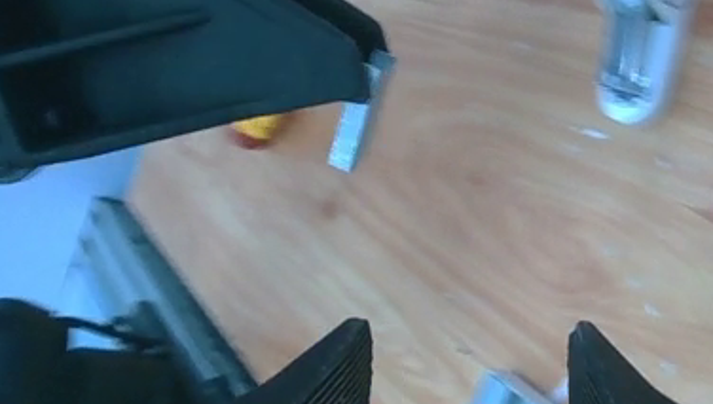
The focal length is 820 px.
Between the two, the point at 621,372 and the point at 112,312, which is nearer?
the point at 621,372

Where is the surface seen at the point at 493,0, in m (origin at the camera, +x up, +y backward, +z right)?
(0.099, -0.398, 0.068)

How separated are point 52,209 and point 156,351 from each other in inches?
11.68

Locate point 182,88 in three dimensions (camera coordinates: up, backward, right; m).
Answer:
(0.025, -0.194, -0.038)

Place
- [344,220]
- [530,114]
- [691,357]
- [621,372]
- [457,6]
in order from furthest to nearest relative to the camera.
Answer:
[344,220], [457,6], [530,114], [691,357], [621,372]

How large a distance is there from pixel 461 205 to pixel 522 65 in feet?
0.232

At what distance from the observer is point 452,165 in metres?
0.396

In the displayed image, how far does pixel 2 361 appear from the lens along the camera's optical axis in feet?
1.711

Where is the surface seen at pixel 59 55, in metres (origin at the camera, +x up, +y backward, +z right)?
(0.032, -0.192, -0.063)

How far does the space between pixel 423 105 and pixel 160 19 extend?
9.98 inches

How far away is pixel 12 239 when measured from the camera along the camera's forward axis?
0.838 metres

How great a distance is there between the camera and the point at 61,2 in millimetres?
194

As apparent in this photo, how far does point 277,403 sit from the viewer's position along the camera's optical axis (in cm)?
10.3

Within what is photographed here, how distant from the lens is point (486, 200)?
1.207 feet

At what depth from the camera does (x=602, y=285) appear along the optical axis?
300 millimetres

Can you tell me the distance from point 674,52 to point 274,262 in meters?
0.304

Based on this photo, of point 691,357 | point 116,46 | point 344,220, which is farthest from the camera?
point 344,220

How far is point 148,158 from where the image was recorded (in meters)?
0.767

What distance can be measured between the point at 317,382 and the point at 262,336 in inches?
16.26

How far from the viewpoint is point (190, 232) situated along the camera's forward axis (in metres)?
0.651

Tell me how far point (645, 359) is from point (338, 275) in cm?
21.5

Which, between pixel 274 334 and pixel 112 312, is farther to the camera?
pixel 112 312

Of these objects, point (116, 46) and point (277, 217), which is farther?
point (277, 217)
